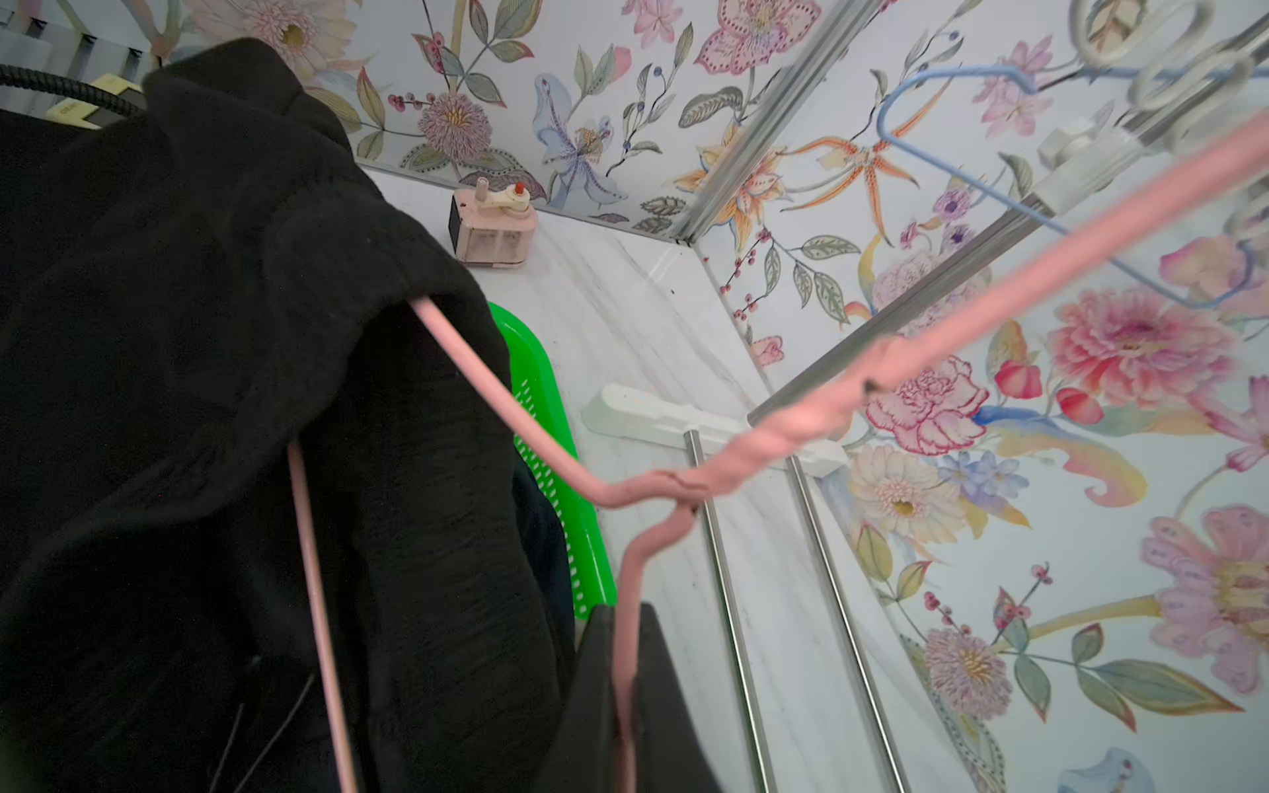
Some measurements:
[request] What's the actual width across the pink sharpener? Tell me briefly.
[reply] Best guess: 8.9 cm.
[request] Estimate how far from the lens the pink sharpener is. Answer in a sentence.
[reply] I'd say 46.5 cm.
